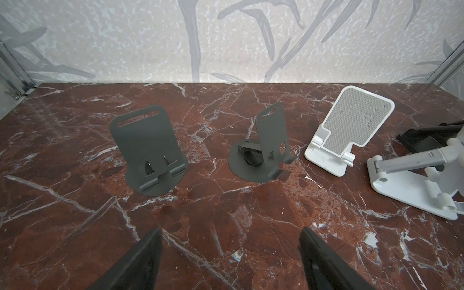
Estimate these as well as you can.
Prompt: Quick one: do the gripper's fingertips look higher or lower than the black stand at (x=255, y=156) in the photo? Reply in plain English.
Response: In the photo, the gripper's fingertips appear lower than the black stand at (x=255, y=156).

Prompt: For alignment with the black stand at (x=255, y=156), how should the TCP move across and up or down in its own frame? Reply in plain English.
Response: The sideways and vertical offset from the gripper's axis to the black stand at (x=255, y=156) is 4.0 centimetres right and 4.8 centimetres down.

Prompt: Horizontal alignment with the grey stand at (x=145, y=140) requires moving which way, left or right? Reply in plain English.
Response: To line up with the grey stand at (x=145, y=140), the gripper must shift left.

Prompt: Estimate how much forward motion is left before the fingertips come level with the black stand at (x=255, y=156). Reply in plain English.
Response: Only counting the approach direction, the black stand at (x=255, y=156) is forward of the fingertip plane by 16.5 centimetres.

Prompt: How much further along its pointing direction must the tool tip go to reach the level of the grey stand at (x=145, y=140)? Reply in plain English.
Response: Along where the gripper points, the separation between its tips and the grey stand at (x=145, y=140) is 10.3 centimetres.

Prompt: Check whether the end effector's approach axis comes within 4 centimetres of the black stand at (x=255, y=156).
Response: No

